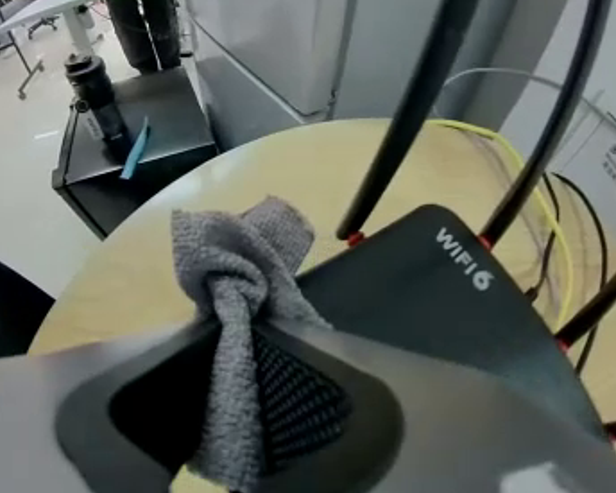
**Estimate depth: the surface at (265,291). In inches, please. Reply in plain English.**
From the lens, the surface at (265,291) is about 4.5 inches away.

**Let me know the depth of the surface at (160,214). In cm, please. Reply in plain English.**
Along the camera's viewing axis, the surface at (160,214) is 18.4 centimetres out.

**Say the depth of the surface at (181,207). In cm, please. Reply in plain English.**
The distance from the camera to the surface at (181,207) is 19.0 centimetres.

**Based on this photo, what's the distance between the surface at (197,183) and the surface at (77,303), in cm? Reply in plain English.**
The 3D distance between the surface at (197,183) and the surface at (77,303) comes to 13.0 centimetres.

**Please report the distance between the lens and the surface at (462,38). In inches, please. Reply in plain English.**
The camera sees the surface at (462,38) at a depth of 3.0 inches.

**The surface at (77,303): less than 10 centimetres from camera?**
no

